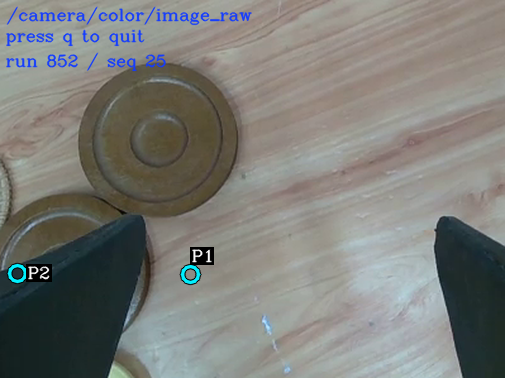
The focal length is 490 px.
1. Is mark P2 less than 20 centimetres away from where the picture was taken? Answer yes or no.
yes
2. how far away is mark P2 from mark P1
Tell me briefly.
The vector from mark P1 to mark P2 has a length of 24.8 centimetres.
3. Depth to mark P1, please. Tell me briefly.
From where the picture was taken, mark P1 is about 34.9 centimetres away.
